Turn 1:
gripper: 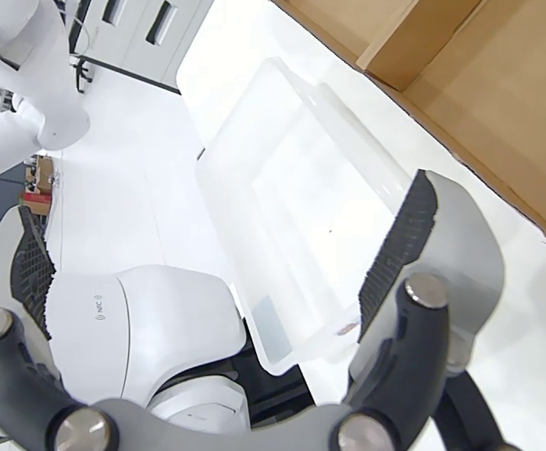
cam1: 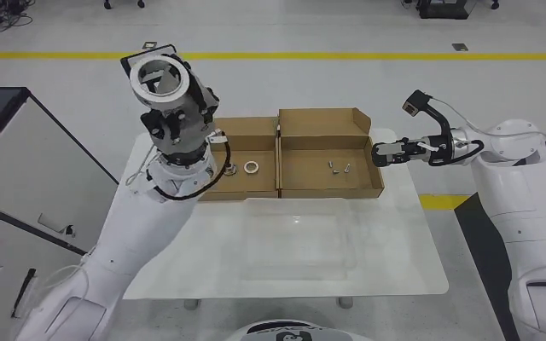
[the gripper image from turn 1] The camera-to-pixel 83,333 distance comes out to 46.0 cm.
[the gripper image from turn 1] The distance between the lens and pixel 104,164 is 376.7 cm.
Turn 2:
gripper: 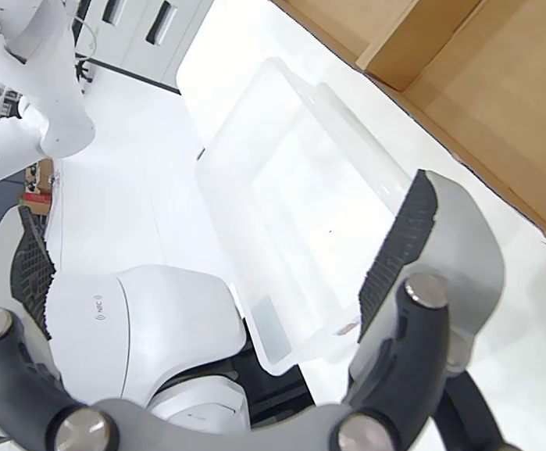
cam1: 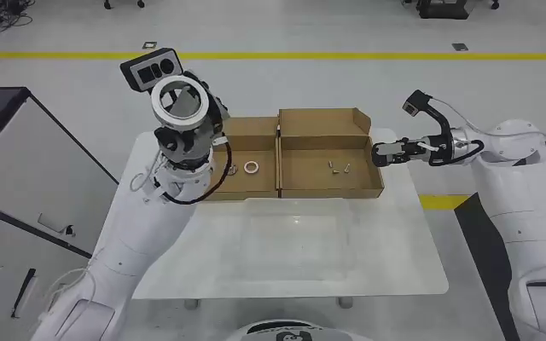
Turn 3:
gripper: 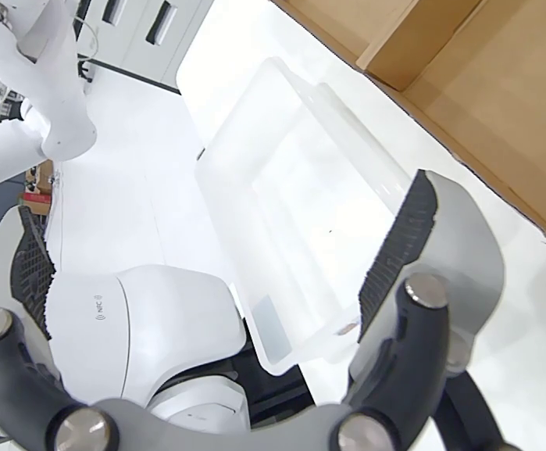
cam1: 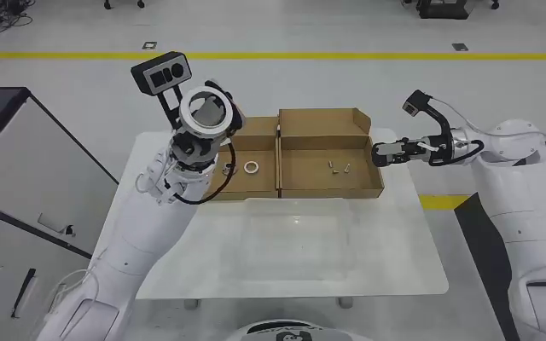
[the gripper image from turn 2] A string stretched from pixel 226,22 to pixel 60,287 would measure 58.1 cm.
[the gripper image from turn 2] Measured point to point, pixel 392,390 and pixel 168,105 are 302.8 cm apart.
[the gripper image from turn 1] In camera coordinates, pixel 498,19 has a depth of 33.5 cm.
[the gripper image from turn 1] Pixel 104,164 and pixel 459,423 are 418.8 cm apart.
